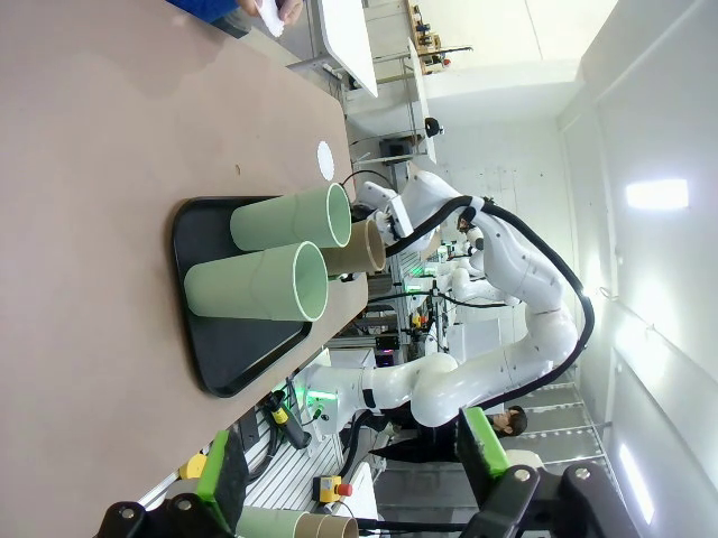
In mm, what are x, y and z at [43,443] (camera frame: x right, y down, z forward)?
(-260, 140, 253)

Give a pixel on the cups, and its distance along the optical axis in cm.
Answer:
(281,219), 53.2 cm

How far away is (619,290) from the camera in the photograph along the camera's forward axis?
354.0 cm

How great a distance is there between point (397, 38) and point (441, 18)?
588mm

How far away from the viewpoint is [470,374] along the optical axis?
899 millimetres

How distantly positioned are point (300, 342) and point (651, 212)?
138.56 inches

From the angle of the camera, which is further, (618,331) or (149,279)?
(618,331)

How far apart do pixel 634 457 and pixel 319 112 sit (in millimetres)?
4087

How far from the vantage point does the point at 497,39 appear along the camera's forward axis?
3858mm

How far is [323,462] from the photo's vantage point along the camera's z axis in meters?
1.131

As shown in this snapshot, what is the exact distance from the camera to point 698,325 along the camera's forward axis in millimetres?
2210

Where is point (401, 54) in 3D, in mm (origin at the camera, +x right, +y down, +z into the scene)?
(546, -2442, 3973)

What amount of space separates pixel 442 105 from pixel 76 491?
15.551ft

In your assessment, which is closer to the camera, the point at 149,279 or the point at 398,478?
the point at 149,279

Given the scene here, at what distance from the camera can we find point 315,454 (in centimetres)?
108.6

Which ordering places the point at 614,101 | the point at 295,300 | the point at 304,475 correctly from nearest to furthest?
1. the point at 295,300
2. the point at 304,475
3. the point at 614,101

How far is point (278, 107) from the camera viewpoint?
0.772m

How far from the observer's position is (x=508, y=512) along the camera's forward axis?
0.078m
